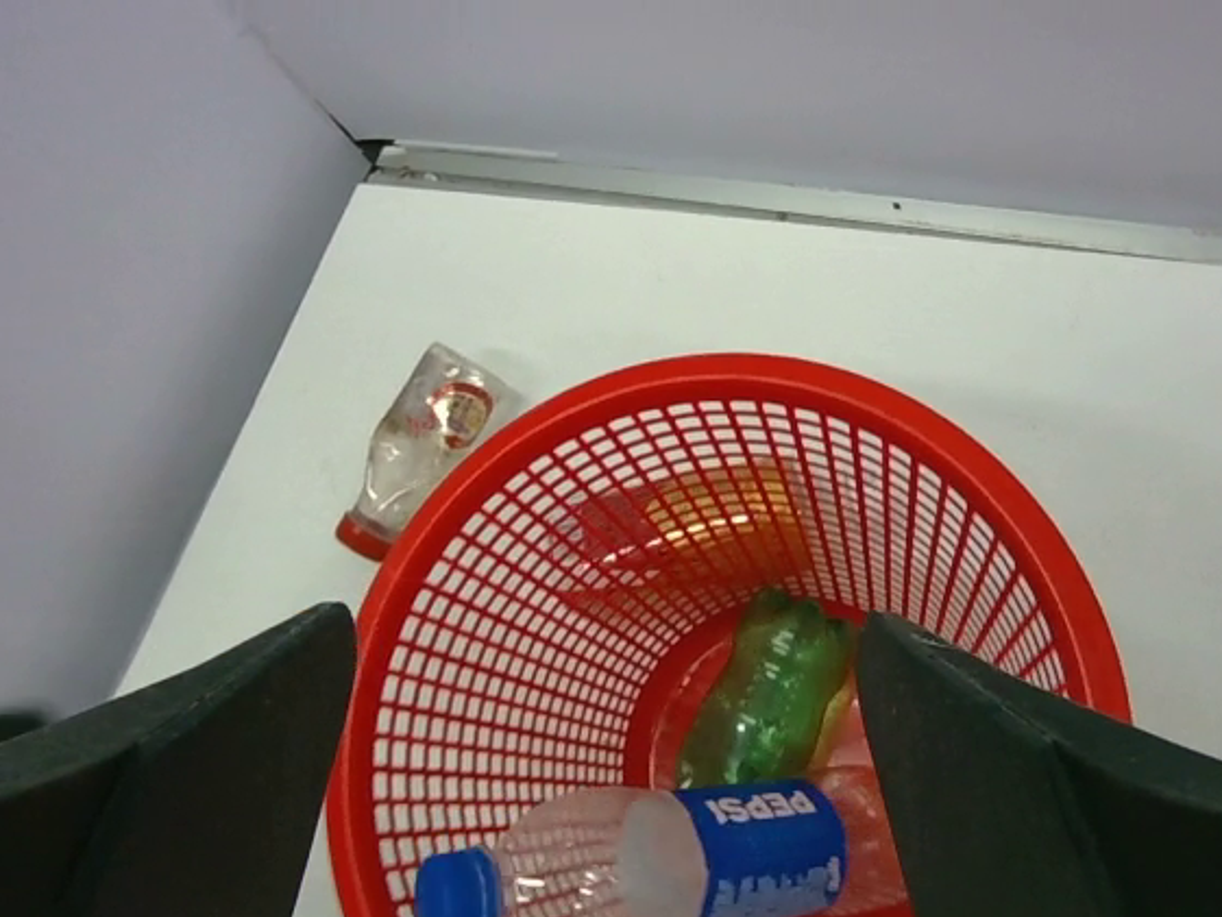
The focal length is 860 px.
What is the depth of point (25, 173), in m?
0.552
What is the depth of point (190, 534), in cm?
71.5
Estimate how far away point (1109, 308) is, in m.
0.470
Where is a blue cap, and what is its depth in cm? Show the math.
Position in the image: (456, 883)
Edges: (413, 904), (500, 891)
Apparent size = √((500 − 413)² + (904 − 891)²) = 88 px
Real size ≈ 2.3 cm
Depth = focal length × real size ÷ apparent size = 860 × 2.3 ÷ 88 = 22.5 cm
